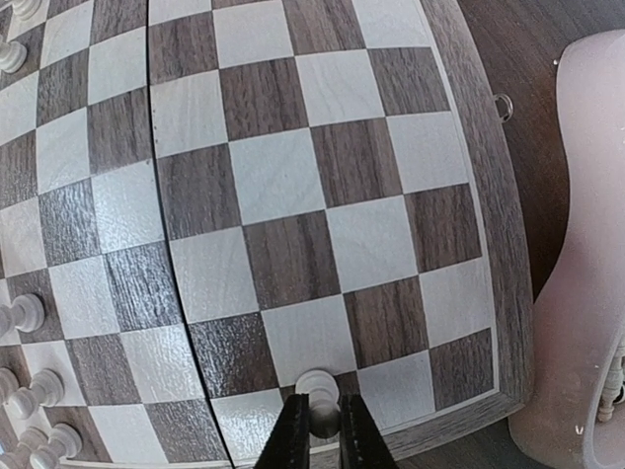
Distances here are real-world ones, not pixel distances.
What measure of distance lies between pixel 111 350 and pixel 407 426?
0.124 meters

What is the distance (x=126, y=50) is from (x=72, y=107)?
33 millimetres

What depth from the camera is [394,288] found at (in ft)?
0.394

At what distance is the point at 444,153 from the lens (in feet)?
0.403

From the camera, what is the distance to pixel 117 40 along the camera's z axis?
11.0 centimetres

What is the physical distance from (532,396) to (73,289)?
0.218 metres

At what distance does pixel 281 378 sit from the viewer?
0.116 metres

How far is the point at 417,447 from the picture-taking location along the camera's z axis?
0.121 m

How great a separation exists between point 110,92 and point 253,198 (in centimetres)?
7.6

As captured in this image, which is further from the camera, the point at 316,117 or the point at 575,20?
the point at 575,20

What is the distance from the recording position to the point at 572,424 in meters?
0.111

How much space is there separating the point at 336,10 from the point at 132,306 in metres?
0.144

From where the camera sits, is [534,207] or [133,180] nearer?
[133,180]

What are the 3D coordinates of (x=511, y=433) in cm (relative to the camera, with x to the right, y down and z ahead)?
(11.8, 11.9, 15.0)

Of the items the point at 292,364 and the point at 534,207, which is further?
the point at 534,207

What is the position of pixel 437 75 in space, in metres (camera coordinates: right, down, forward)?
(0.052, -0.067, 0.123)

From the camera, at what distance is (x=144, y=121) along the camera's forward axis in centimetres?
11.2

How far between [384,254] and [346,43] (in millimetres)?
85

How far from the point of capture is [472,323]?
12.3cm

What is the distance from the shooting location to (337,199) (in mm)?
119

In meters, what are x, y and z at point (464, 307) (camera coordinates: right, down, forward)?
(0.061, 0.029, 0.123)
